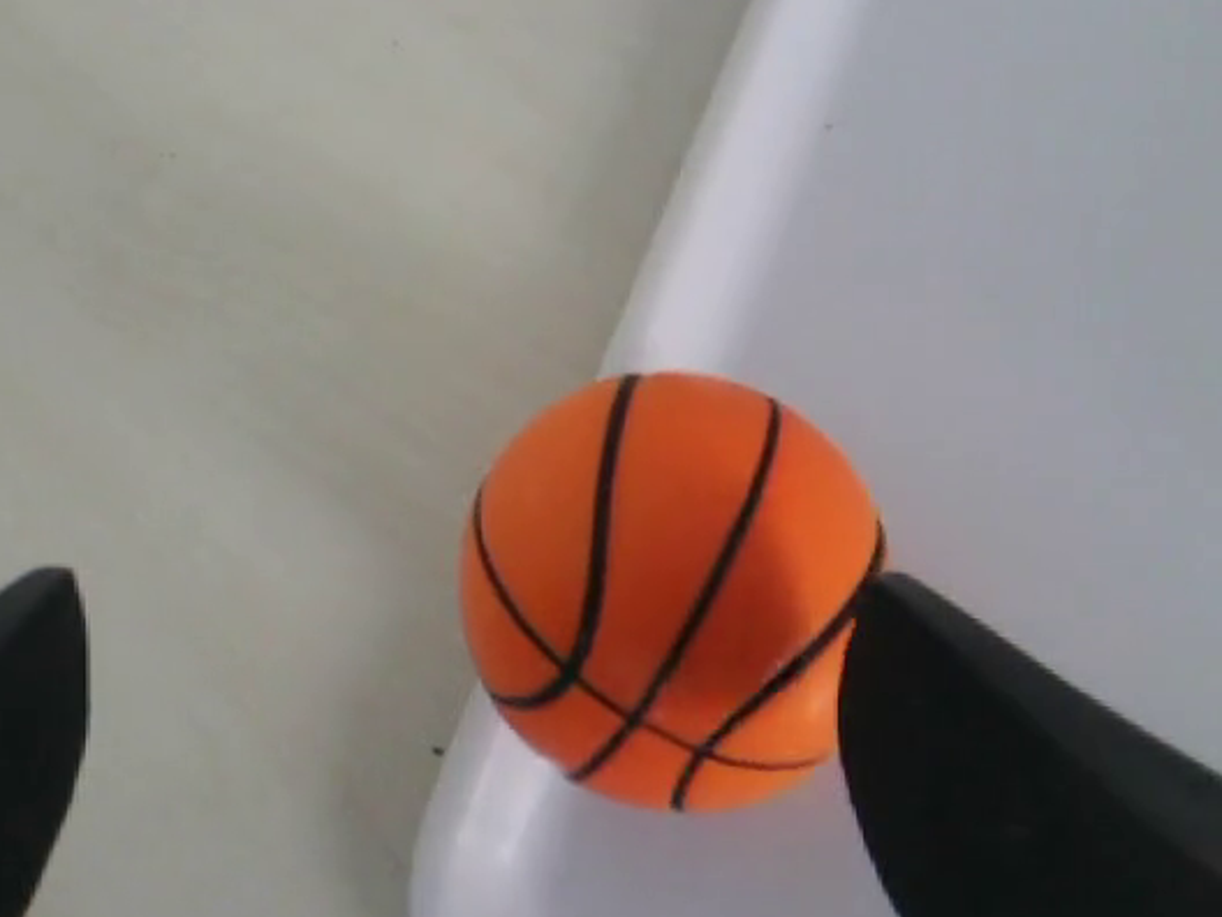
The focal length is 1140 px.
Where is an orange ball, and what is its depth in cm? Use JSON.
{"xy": [667, 582], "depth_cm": 13.1}
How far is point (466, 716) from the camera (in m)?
0.192
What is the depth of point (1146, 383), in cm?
18.1
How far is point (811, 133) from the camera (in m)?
0.219
